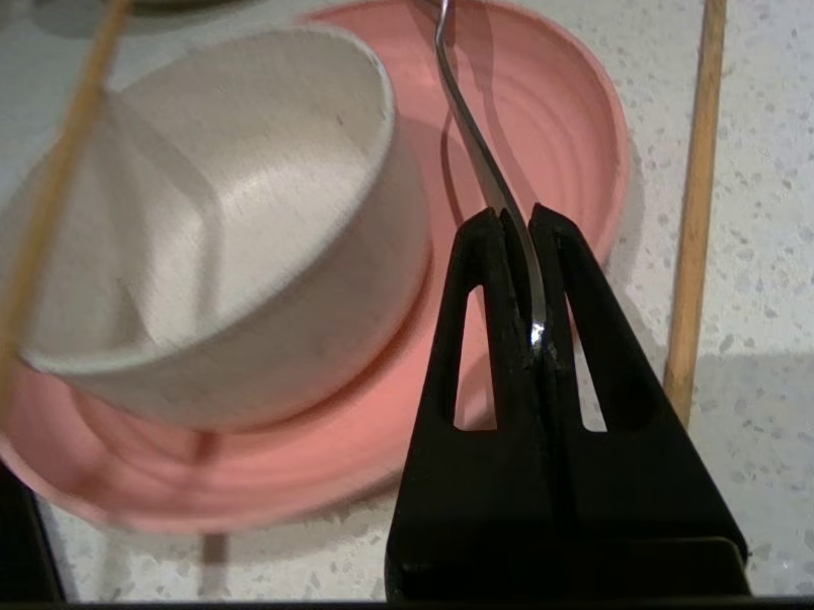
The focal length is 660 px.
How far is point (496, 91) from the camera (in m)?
0.227
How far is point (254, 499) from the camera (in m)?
0.146
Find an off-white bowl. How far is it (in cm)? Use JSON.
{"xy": [233, 274], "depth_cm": 21.2}
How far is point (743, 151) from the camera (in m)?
0.196
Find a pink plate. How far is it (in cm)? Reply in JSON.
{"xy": [138, 474], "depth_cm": 16.5}
